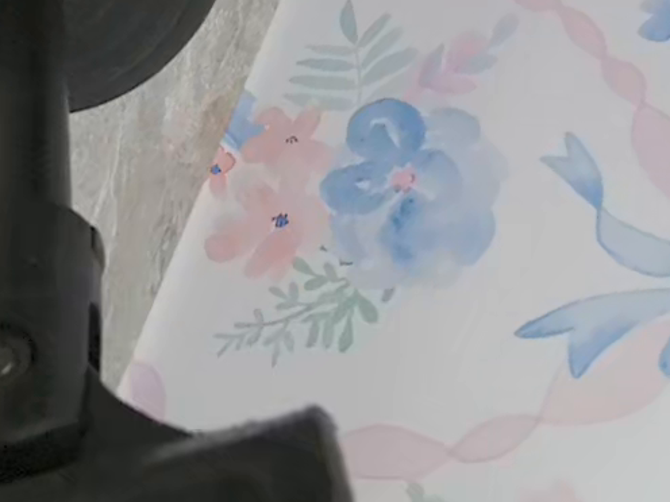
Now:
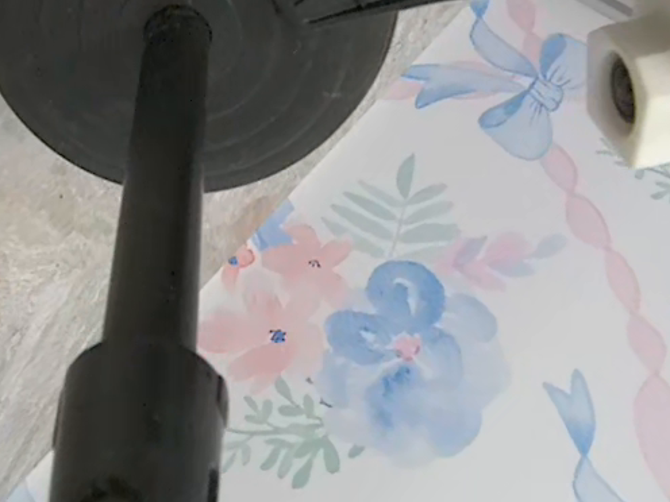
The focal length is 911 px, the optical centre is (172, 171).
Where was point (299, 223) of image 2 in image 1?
[265, 108]
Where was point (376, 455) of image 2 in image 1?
[407, 289]
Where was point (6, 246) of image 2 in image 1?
out of view
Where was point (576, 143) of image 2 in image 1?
out of view
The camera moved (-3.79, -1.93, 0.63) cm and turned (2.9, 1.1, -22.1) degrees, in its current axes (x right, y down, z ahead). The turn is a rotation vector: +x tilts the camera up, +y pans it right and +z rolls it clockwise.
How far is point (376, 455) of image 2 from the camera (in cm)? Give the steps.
In image 1: (407, 289)
Lens distortion: small, but non-square pixels can throw off triangulation
Estimated depth: about 66.7 cm
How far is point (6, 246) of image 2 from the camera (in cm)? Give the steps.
In image 1: out of view, so can't triangulate
Estimated depth: about 44.6 cm
